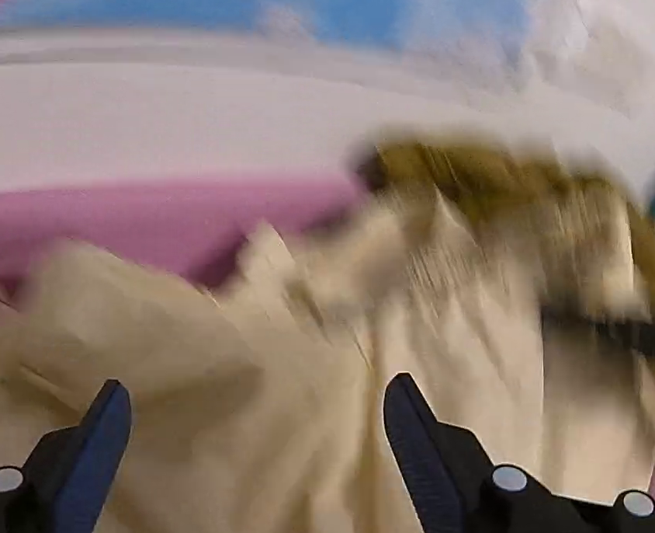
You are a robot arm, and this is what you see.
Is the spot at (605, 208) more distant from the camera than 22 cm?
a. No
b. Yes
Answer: b
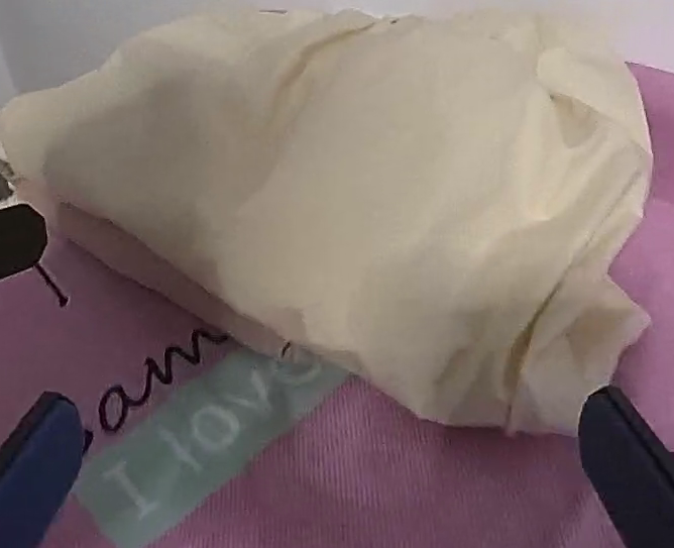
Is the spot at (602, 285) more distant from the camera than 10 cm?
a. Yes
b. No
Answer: a
